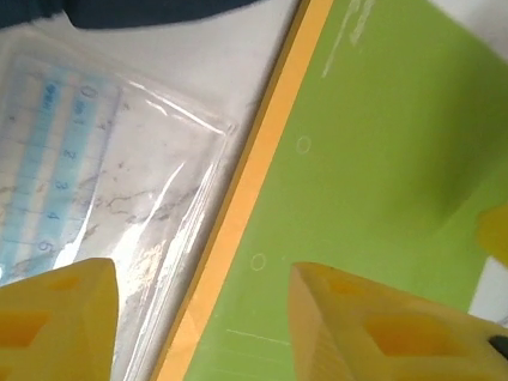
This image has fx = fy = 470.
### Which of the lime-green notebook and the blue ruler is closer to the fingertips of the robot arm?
blue ruler

